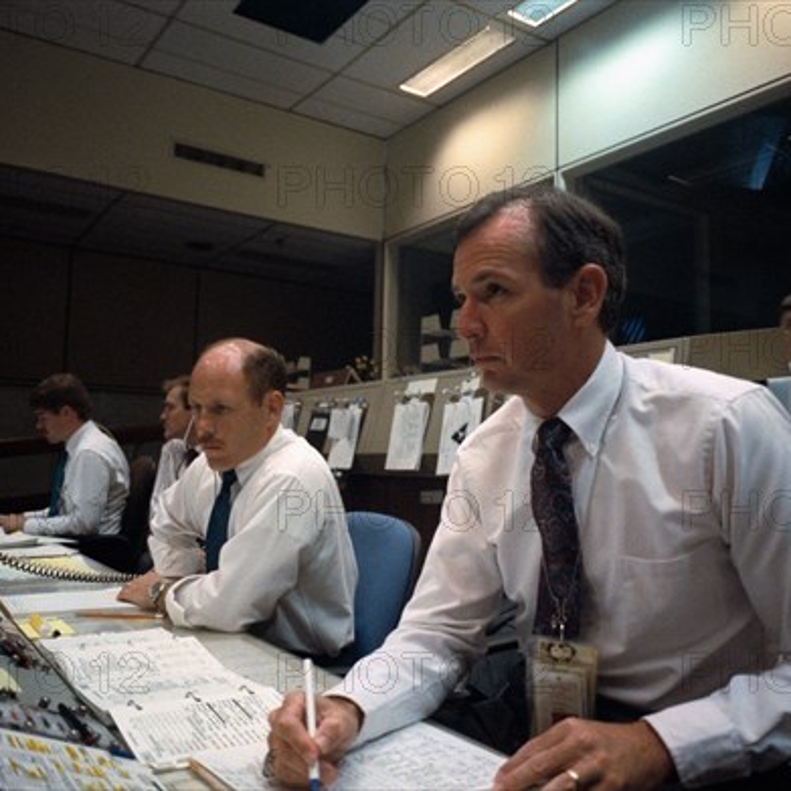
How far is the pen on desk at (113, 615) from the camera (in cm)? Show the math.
Edge pixels: (75, 614), (157, 614)
Physical size ≈ 16.4 cm
Size in the image = 157 - 75 = 82 px
Focal length ≈ 750 px
Distance = focal length · physical size / size in the image = 750 · 16.4 / 82 = 150.0 cm
